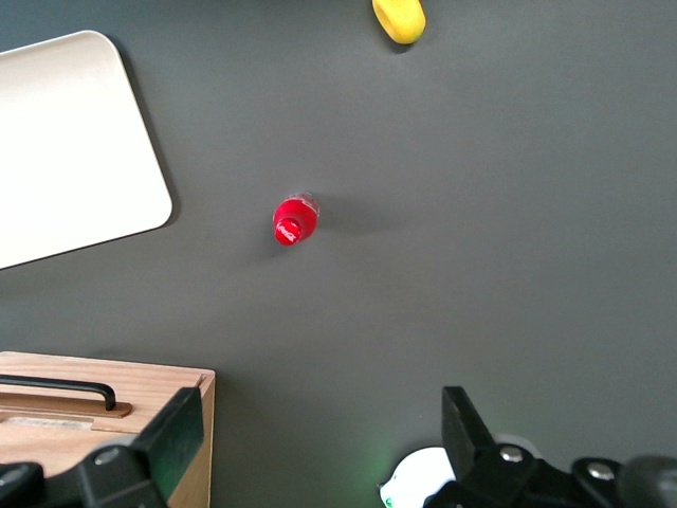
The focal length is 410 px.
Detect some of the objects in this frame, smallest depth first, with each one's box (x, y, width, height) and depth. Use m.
- red bottle: [273, 194, 46, 53]; 0.452 m
- wooden box: [0, 351, 215, 157]; 0.482 m
- white tray: [0, 31, 171, 238]; 0.556 m

